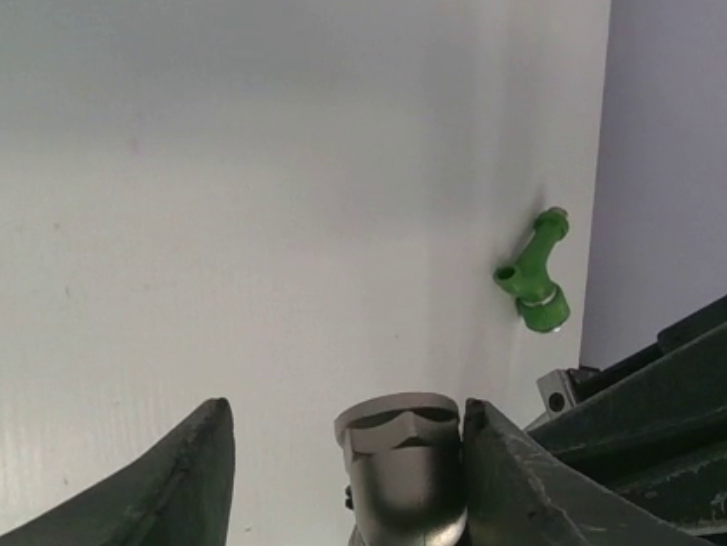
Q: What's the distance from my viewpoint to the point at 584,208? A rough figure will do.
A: ~74 centimetres
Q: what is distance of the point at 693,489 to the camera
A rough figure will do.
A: ~16 centimetres
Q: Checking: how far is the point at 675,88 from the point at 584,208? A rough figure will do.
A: ~15 centimetres
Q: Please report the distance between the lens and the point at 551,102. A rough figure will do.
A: ~63 centimetres
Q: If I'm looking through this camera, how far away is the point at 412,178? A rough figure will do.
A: ~46 centimetres
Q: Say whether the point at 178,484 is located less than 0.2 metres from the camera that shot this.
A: yes
